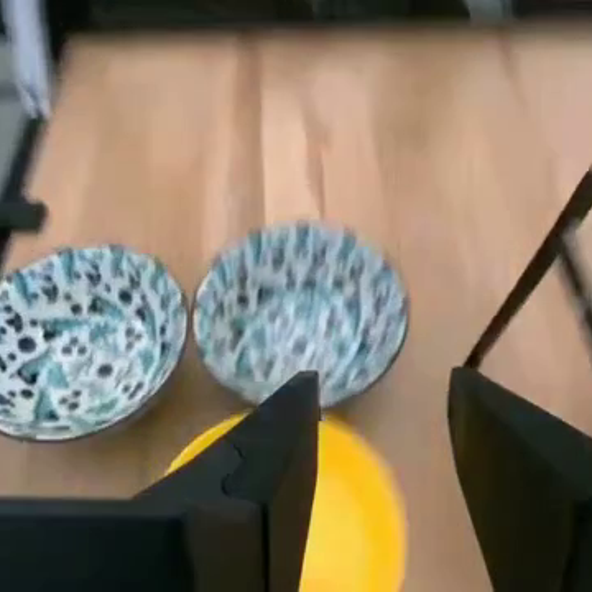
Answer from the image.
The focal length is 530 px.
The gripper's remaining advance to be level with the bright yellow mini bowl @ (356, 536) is 102 millimetres.
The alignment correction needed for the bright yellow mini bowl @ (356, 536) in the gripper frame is 3 millimetres right and 139 millimetres down.
